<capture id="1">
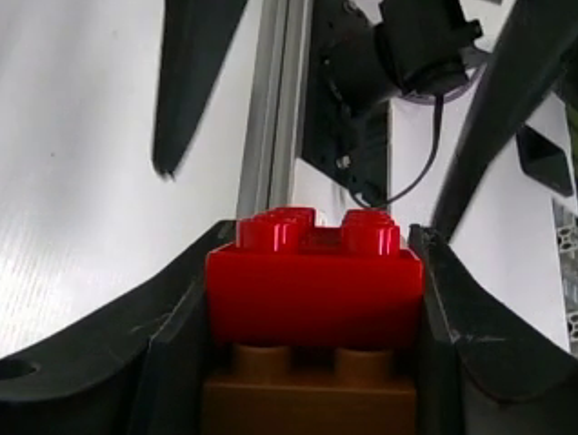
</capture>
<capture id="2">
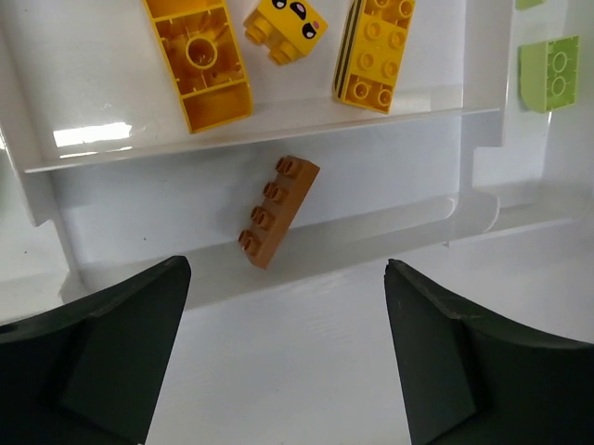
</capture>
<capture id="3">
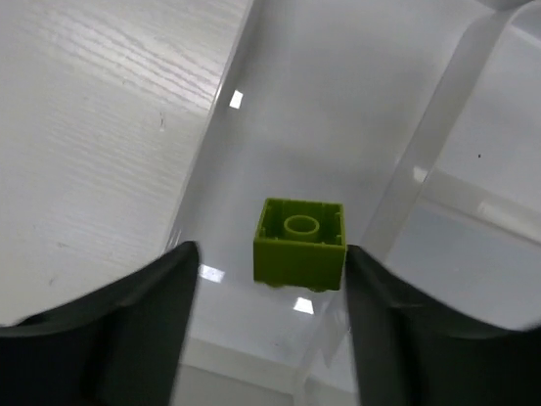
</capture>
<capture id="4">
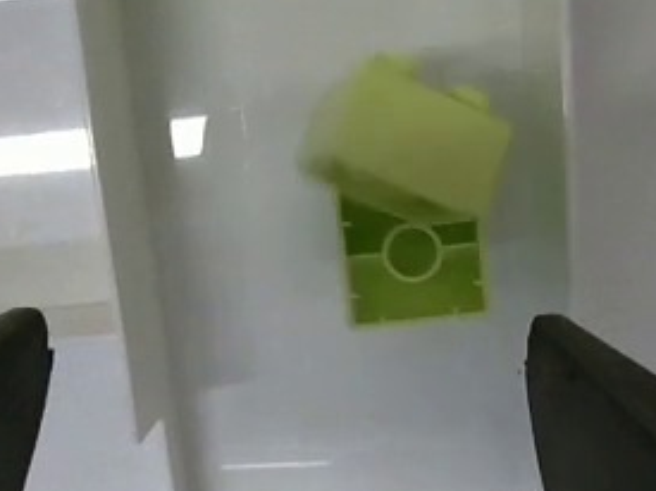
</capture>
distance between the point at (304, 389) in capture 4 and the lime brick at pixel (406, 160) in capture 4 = 6.7 cm.
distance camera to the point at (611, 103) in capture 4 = 22.1 cm.
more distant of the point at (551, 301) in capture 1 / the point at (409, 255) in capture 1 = The point at (551, 301) in capture 1.
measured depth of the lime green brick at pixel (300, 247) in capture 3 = 13.4 cm.
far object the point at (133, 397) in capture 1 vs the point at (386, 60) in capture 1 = The point at (386, 60) in capture 1.
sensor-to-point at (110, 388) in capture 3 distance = 7.5 cm.
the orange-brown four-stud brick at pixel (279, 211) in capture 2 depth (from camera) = 19.7 cm.
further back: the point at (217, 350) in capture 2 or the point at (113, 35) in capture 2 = The point at (217, 350) in capture 2.
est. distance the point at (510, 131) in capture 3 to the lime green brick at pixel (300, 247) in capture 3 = 15.4 cm.
